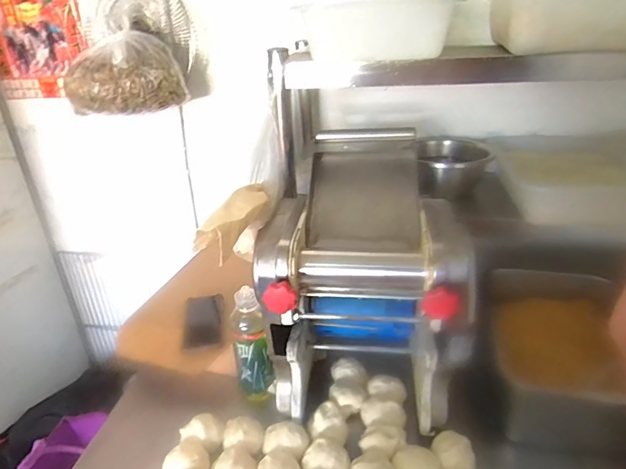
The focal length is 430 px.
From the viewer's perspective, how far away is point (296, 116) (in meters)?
0.944

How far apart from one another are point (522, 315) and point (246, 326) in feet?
1.935

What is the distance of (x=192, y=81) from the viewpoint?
102.1cm

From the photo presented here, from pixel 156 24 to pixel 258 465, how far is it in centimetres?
93.9

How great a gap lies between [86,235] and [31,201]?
17.2 cm

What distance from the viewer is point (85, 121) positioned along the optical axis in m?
1.149

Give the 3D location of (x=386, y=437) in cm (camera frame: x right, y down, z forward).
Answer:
(11.9, 32.9, 69.5)

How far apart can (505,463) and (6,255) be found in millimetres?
1290

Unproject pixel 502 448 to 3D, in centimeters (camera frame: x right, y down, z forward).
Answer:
(32.7, 37.1, 74.6)

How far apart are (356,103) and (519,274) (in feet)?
1.722

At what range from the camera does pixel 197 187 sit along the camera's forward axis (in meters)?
1.175

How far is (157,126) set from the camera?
3.676 feet

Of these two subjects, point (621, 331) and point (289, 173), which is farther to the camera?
point (289, 173)

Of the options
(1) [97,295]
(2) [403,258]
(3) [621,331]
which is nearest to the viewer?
(3) [621,331]

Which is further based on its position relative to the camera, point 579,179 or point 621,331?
point 579,179

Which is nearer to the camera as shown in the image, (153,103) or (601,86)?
(601,86)

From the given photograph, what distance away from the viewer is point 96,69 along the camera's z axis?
2.860 ft

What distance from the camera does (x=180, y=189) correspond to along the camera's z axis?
1.188 m

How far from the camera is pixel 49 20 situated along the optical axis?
1.021 meters

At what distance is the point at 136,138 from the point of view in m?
1.151

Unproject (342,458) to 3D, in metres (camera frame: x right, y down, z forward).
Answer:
(0.046, 0.349, 0.671)

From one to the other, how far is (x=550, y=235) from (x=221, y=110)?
838 millimetres

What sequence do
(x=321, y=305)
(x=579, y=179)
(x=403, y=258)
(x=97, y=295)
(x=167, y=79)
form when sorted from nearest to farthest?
(x=403, y=258), (x=321, y=305), (x=167, y=79), (x=579, y=179), (x=97, y=295)
